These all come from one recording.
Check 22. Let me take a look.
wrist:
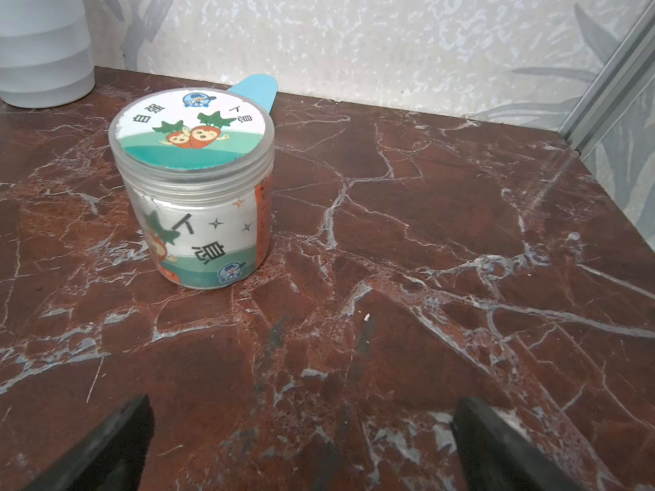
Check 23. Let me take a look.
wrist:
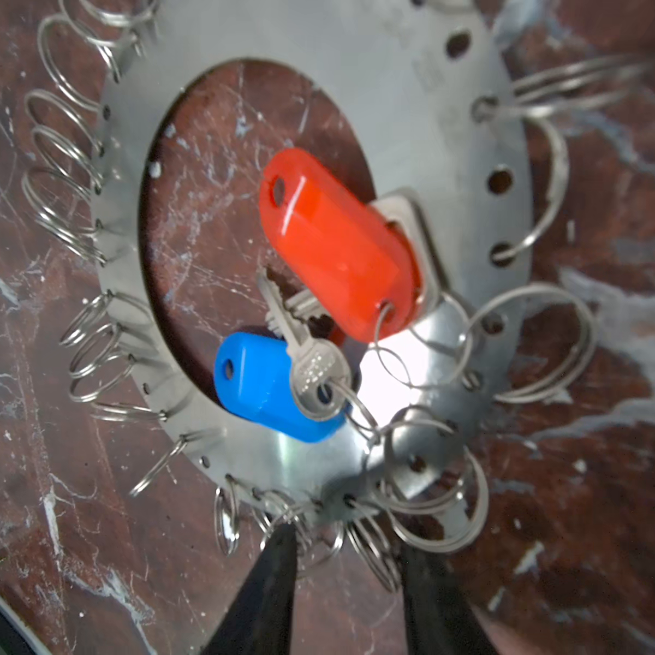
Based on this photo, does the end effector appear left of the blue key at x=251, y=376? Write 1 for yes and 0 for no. 0
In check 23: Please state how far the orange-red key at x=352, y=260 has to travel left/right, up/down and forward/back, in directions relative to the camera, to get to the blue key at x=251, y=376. 2.8 centimeters left; 2.5 centimeters down; 2.8 centimeters forward
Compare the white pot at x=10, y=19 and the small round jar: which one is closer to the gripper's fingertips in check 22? the small round jar
